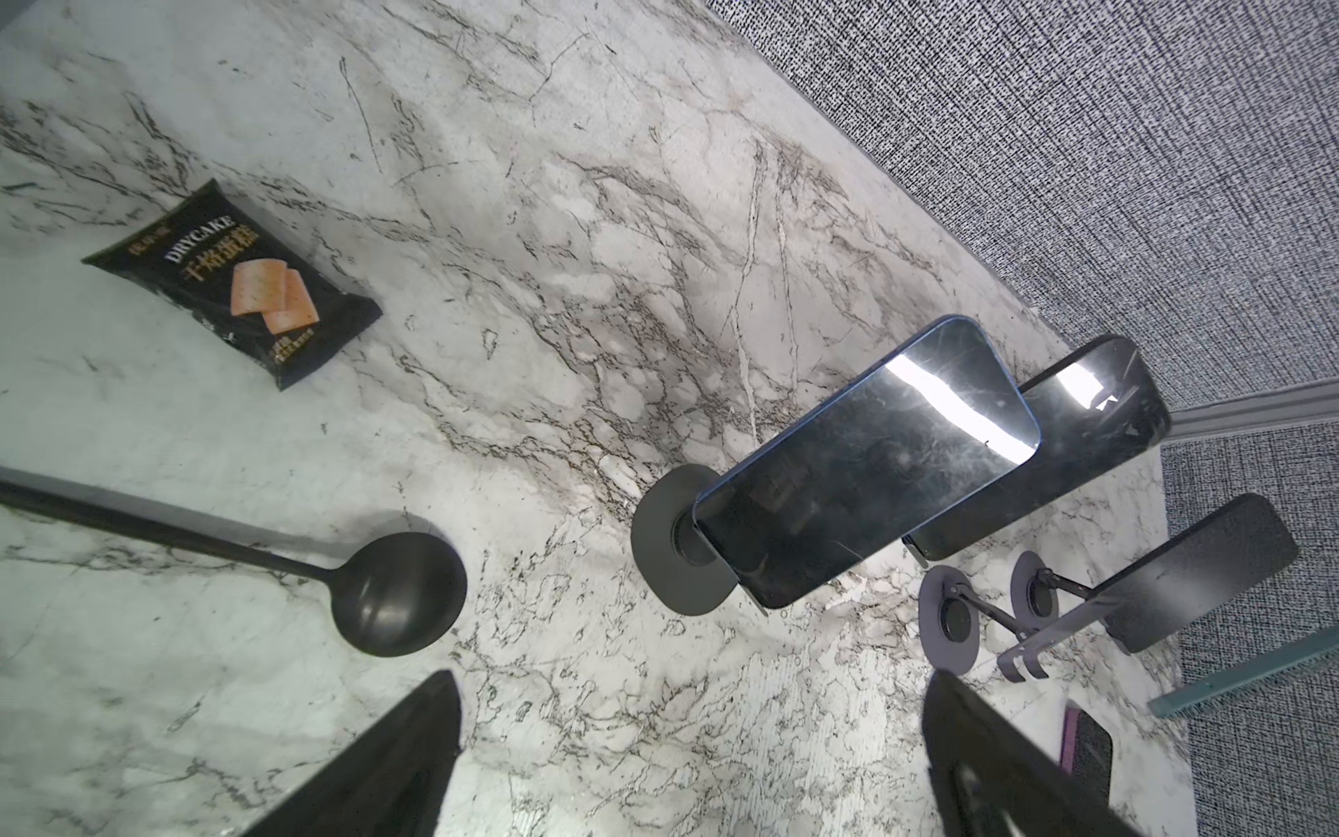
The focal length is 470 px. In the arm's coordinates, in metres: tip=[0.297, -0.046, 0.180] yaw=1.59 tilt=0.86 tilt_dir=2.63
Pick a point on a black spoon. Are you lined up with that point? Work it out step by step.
Black spoon: pixel (397, 588)
Going straight down, the gripper lands at: (517, 611)
Error right in the picture ≈ -0.053 m
Error up in the picture ≈ 0.013 m
Picture right, in the arm's axes = (cos(yaw), sin(yaw)) = (cos(1.59), sin(1.59)) = (-0.019, 1.000)
Picture up, in the arm's axes = (-sin(yaw), cos(yaw)) = (-1.000, -0.019)
Move = error right × picture right + error up × picture up = -0.053 × (-0.019, 1.000) + 0.013 × (-1.000, -0.019) = (-0.012, -0.053) m
Target = tip + move = (0.297, -0.046) + (-0.012, -0.053) = (0.285, -0.099) m
Length of the move = √((-0.012)² + (-0.053)²) = 0.054 m
Lined up (within 0.02 m)? 0.054 ≥ 0.02, so no
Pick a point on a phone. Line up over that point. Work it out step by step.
Phone: pixel (927, 428)
Going straight down, the gripper lands at: (517, 611)
Error right in the picture ≈ 0.130 m
Error up in the picture ≈ 0.073 m
Picture right, in the arm's axes = (cos(yaw), sin(yaw)) = (cos(1.59), sin(1.59)) = (-0.019, 1.000)
Picture up, in the arm's axes = (-sin(yaw), cos(yaw)) = (-1.000, -0.019)
Move = error right × picture right + error up × picture up = 0.130 × (-0.019, 1.000) + 0.073 × (-1.000, -0.019) = (-0.075, 0.129) m
Target = tip + move = (0.297, -0.046) + (-0.075, 0.129) = (0.222, 0.083) m
Length of the move = √((-0.075)² + 0.129²) = 0.149 m
Lined up before the move (within 0.02 m)? 0.149 ≥ 0.02, so no
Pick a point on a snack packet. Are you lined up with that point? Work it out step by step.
Snack packet: pixel (202, 257)
Going straight down, the gripper lands at: (517, 611)
Error right in the picture ≈ -0.133 m
Error up in the picture ≈ 0.132 m
Picture right, in the arm's axes = (cos(yaw), sin(yaw)) = (cos(1.59), sin(1.59)) = (-0.019, 1.000)
Picture up, in the arm's axes = (-sin(yaw), cos(yaw)) = (-1.000, -0.019)
Move = error right × picture right + error up × picture up = -0.133 × (-0.019, 1.000) + 0.132 × (-1.000, -0.019) = (-0.129, -0.136) m
Target = tip + move = (0.297, -0.046) + (-0.129, -0.136) = (0.168, -0.182) m
Length of the move = √((-0.129)² + (-0.136)²) = 0.187 m
Lined up (within 0.02 m)? 0.187 ≥ 0.02, so no
